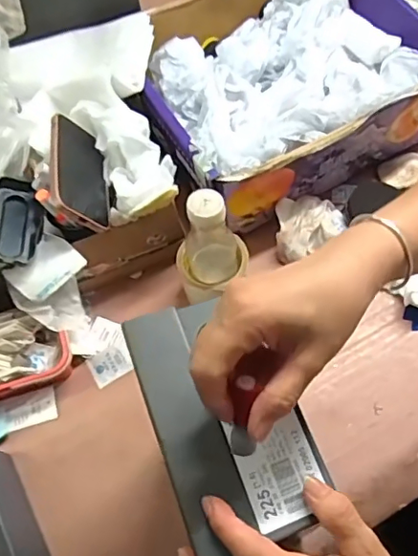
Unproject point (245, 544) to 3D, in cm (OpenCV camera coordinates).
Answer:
(2.3, 15.7, 30.7)

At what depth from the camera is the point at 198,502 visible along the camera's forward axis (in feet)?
1.086

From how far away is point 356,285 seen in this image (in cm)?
30.9

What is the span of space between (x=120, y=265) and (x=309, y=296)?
1.517ft

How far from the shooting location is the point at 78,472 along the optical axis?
626 millimetres

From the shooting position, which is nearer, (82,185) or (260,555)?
(260,555)

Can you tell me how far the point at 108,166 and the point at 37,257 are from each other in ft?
0.472

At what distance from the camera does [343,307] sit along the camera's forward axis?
302mm

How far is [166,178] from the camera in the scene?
25.29 inches

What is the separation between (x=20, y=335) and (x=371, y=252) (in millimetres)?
488

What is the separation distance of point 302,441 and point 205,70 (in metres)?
0.588

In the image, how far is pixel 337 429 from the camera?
0.630 metres

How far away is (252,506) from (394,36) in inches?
27.18

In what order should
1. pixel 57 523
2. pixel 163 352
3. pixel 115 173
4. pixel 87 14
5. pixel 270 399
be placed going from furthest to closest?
1. pixel 87 14
2. pixel 115 173
3. pixel 57 523
4. pixel 163 352
5. pixel 270 399

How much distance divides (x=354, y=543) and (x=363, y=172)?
0.595m

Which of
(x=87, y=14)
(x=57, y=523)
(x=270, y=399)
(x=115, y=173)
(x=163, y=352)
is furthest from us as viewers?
(x=87, y=14)

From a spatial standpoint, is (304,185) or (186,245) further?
(304,185)

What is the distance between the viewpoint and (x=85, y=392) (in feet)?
2.283

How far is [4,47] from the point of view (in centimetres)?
73.4

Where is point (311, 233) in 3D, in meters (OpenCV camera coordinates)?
(0.147, -0.060, 0.735)

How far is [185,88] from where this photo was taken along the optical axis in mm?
764

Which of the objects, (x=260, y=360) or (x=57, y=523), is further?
(x=57, y=523)

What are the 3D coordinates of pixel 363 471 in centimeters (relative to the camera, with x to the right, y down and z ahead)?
(18.6, 23.3, 60.2)
